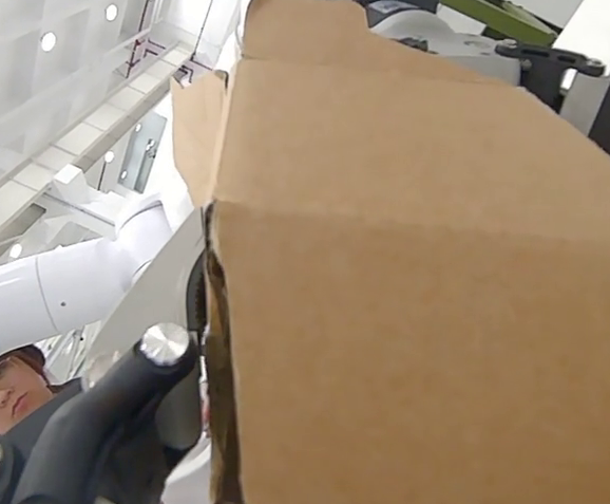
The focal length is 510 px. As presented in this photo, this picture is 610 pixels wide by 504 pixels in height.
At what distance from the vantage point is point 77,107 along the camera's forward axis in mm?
5898

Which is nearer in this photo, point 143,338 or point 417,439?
point 417,439

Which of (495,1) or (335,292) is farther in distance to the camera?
(495,1)

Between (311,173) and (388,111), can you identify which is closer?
(311,173)

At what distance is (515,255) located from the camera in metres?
0.073

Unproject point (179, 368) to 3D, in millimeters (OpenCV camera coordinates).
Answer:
(-20, 18, 81)

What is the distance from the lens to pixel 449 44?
22.4 centimetres

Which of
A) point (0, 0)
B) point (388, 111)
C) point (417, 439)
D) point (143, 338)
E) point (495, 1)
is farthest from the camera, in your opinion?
point (0, 0)

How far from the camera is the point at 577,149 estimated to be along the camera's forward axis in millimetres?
100

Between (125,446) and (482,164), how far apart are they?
75 mm

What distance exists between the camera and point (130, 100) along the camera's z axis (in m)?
6.039

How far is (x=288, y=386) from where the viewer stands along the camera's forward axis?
0.207 ft

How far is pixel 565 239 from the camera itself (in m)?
0.075

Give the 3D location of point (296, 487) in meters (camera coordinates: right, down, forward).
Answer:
(-0.001, 0.027, 0.060)

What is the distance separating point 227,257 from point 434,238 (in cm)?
2.9

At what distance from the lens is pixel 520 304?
7.0 cm

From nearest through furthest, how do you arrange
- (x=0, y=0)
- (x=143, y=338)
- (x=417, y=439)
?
1. (x=417, y=439)
2. (x=143, y=338)
3. (x=0, y=0)

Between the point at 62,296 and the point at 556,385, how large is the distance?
0.500 metres

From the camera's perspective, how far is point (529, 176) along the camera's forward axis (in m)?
0.089

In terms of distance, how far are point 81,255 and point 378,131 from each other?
466 mm

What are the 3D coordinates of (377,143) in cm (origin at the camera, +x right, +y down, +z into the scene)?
(1.3, -2.0, 9.3)

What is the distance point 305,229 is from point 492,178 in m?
0.037
